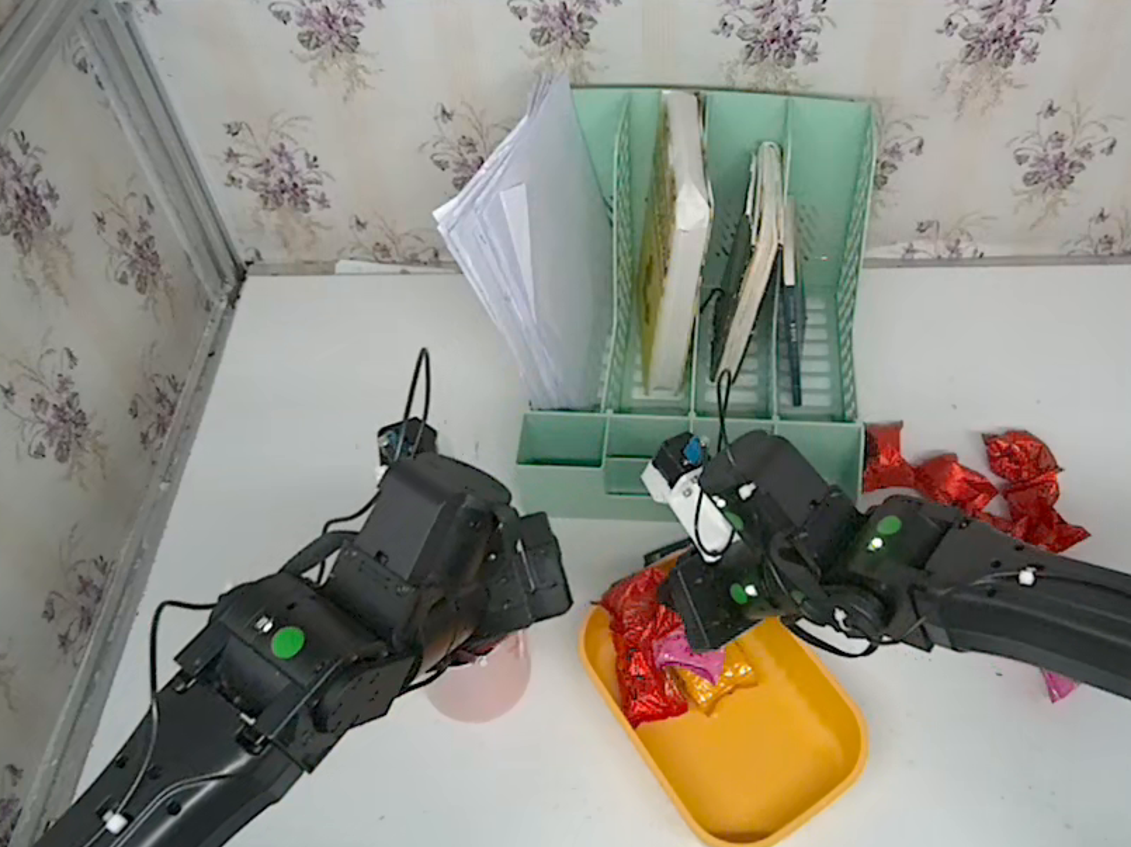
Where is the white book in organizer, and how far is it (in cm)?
(682, 198), 91.0 cm
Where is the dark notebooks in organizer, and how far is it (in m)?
(760, 260), 0.977 m
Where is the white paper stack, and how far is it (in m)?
(530, 225), 0.920 m
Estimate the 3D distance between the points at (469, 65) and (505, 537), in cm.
61.4
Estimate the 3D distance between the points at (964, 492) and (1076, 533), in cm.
10.8
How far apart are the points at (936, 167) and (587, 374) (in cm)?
47.6
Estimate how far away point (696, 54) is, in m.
1.07
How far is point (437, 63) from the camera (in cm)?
107.5
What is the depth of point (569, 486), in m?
0.97
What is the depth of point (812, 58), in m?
1.08
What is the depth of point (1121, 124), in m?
1.16
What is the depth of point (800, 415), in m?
1.09
